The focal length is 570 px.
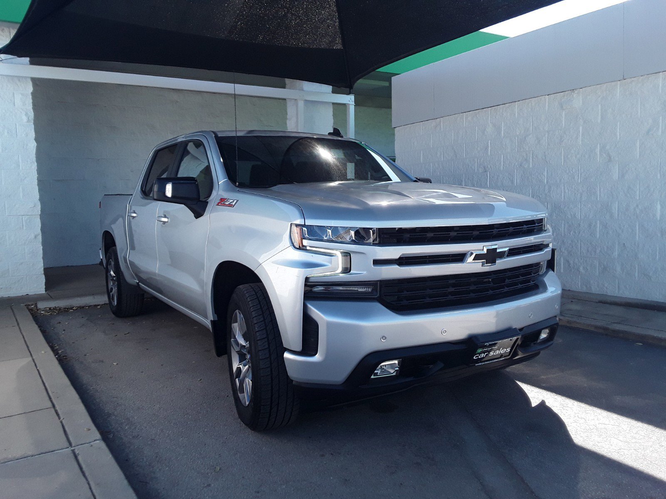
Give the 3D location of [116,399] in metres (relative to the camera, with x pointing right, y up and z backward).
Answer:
(-1.53, -1.06, -4.05)

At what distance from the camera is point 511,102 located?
25.0ft

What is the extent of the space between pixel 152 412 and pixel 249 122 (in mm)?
9152

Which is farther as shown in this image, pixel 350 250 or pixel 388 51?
pixel 388 51

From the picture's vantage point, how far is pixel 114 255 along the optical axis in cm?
628

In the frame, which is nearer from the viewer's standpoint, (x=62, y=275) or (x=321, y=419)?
(x=321, y=419)

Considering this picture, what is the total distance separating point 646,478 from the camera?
288cm

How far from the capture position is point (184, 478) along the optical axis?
9.71 feet

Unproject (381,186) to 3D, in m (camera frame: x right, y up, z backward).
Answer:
(0.34, 0.44, -3.97)

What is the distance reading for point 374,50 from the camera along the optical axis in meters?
7.00

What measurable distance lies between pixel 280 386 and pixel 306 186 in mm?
1417

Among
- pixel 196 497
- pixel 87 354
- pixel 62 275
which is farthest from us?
pixel 62 275

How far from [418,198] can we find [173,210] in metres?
2.13

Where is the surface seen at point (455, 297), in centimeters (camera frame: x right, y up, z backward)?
(68, -27, -316)

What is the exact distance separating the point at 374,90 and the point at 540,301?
13564mm

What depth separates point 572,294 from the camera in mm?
6898

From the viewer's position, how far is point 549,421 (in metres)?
3.56

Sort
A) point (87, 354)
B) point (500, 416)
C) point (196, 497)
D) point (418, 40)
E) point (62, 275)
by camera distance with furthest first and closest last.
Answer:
point (62, 275), point (418, 40), point (87, 354), point (500, 416), point (196, 497)

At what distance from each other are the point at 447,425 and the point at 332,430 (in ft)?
2.32

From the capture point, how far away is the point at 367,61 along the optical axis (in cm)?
734

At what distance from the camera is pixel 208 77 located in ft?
39.1

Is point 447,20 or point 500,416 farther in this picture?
point 447,20

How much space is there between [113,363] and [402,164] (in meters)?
6.29
